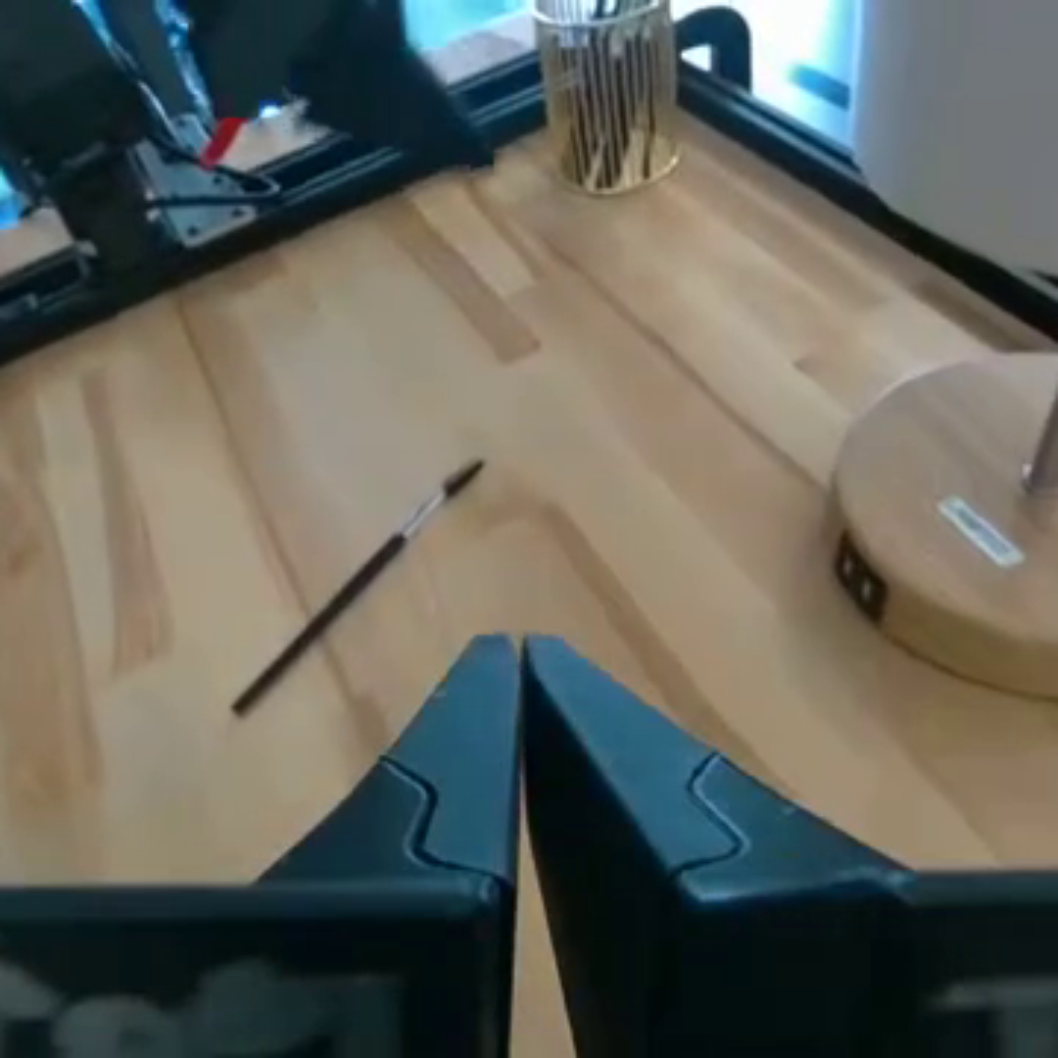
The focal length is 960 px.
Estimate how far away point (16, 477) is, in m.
0.524
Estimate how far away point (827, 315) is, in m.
0.466
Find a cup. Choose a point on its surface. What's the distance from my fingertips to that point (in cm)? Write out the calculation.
Where the fingertips would meet: pixel (533, 683), depth ~ 10.9 cm
Cup: pixel (603, 86), depth ~ 53.7 cm
Ahead = object depth - fingertip depth = 53.7 - 10.9 = 42.8 cm
Right of the fingertips ~ 8.2 cm
Down from the fingertips ~ -26.3 cm
Straight-line distance = sqrt(ahead**2 + right**2 + down**2) = sqrt(42.8**2 + 8.2**2 + (-26.3)**2) = 50.9 cm
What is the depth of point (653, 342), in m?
0.481
